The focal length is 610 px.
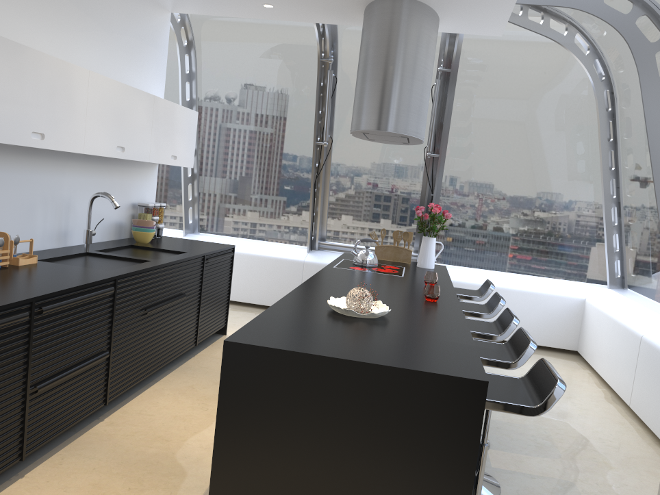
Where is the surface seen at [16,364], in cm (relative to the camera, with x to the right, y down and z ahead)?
(-137, 51, 263)

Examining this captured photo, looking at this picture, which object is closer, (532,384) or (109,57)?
(532,384)

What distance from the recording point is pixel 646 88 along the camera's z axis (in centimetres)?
455

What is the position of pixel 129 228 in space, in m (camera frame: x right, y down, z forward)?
(-1.74, -0.17, 5.26)

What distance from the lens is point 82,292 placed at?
10.2 ft

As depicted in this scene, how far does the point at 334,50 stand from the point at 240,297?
116 inches

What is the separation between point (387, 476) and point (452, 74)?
4700 millimetres

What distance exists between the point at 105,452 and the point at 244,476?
1.12 meters

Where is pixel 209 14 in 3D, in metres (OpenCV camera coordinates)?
(-1.08, -2.09, 5.45)

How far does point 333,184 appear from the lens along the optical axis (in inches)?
278

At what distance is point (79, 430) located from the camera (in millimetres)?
3343

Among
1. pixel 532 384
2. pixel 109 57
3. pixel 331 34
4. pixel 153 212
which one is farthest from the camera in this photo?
pixel 331 34

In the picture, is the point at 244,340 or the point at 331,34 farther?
the point at 331,34

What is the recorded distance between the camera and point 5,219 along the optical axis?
365 cm

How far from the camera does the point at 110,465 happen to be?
118 inches

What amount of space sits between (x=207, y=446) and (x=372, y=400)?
145 cm

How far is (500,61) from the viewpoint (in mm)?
6202

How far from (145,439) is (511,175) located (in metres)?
4.85

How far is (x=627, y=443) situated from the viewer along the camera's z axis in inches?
162

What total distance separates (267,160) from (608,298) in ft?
13.1

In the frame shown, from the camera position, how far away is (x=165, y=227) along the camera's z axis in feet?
25.1

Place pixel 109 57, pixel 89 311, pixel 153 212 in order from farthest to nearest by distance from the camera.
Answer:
pixel 153 212 → pixel 109 57 → pixel 89 311

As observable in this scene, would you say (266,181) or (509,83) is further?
(266,181)
